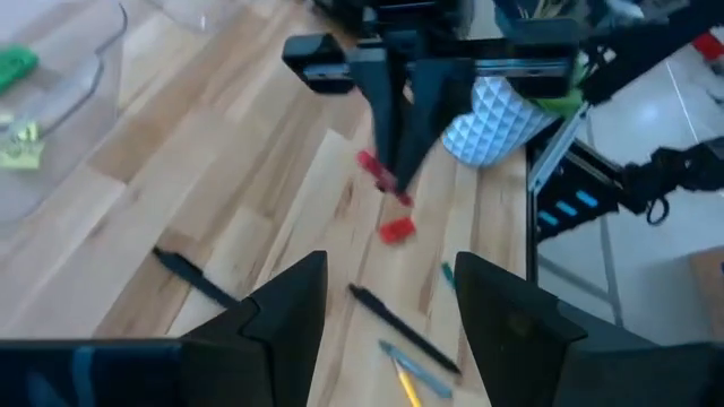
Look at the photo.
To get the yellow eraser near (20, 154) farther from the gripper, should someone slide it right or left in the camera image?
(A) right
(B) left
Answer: B
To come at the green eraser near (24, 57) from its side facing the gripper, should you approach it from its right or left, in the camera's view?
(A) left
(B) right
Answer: B
